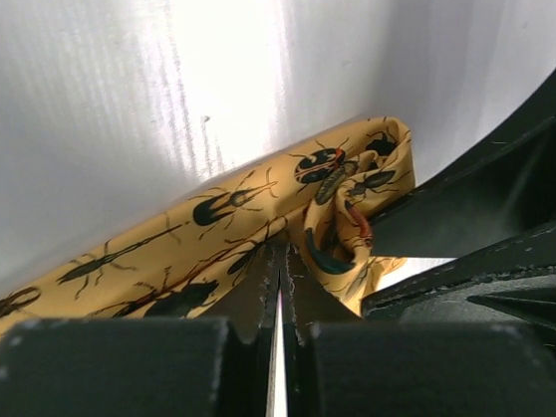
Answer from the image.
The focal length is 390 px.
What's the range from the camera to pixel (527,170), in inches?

5.3

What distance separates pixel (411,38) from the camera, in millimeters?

153

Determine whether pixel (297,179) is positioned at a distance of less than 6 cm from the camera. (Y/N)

N

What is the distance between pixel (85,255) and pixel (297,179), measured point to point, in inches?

2.9

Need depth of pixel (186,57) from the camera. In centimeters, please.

11.0

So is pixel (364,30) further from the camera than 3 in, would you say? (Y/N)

Y

